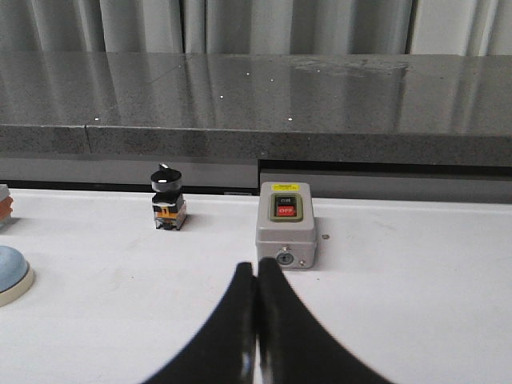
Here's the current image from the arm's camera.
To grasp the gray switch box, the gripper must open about 5.5 centimetres.
